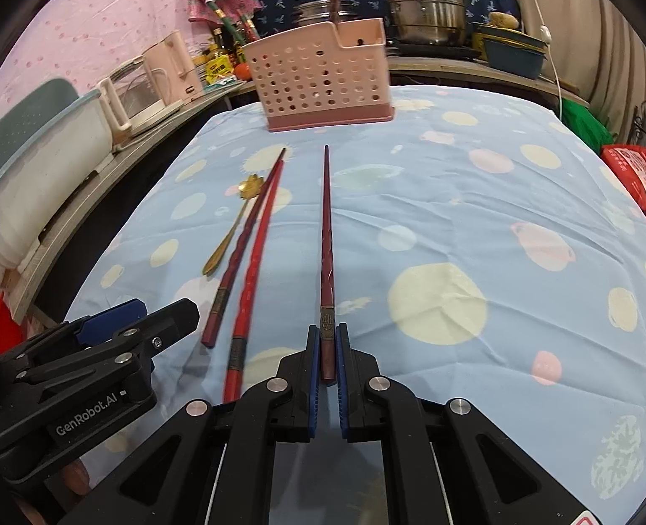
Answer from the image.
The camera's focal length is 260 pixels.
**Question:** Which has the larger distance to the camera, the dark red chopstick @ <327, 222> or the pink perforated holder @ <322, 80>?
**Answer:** the pink perforated holder

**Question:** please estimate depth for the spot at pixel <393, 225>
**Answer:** around 170mm

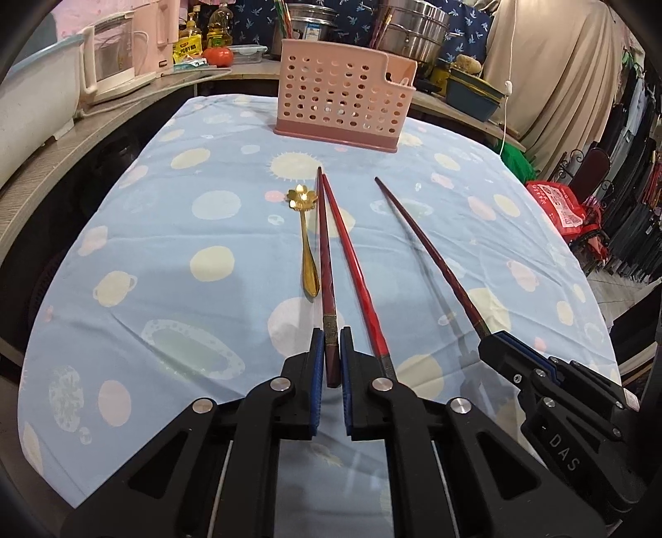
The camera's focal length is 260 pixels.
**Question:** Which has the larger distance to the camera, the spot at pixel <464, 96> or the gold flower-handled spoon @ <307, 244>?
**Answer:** the spot at pixel <464, 96>

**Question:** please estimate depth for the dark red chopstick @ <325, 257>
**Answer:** around 192mm

